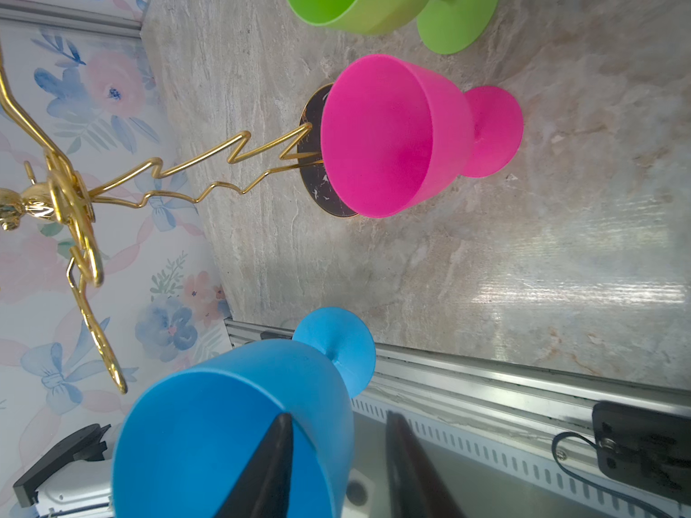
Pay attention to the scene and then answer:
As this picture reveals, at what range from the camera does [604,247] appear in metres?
0.251

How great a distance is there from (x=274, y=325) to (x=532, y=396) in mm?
497

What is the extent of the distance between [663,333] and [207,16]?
72.5 cm

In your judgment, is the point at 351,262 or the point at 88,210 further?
the point at 351,262

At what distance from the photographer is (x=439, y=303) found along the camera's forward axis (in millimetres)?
373

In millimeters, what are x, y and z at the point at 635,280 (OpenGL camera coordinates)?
(232, -16, -245)

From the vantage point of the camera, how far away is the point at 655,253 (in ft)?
0.763

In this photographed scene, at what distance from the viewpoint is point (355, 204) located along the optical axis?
20.4 centimetres

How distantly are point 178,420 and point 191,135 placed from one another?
0.698 metres

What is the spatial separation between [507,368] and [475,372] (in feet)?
0.125

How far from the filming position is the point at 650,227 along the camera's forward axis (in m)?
0.230

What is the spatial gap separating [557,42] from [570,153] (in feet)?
0.260

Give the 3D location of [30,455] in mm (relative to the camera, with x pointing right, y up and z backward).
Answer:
(-606, -355, -580)

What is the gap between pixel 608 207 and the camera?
0.243 meters

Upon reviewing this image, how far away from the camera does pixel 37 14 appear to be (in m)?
0.620

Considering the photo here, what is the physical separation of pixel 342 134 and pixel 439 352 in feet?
0.963

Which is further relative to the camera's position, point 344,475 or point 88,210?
point 88,210

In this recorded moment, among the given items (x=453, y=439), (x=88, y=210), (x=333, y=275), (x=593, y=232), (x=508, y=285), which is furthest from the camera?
(x=333, y=275)

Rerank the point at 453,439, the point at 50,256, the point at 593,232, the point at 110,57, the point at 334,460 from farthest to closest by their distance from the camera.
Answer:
the point at 110,57 → the point at 50,256 → the point at 453,439 → the point at 593,232 → the point at 334,460

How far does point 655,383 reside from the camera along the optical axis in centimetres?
25.4

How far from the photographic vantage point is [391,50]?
32.3 cm

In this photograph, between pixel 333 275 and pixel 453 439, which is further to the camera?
pixel 333 275

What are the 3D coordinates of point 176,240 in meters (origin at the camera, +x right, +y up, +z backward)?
(-0.445, 0.045, -0.795)
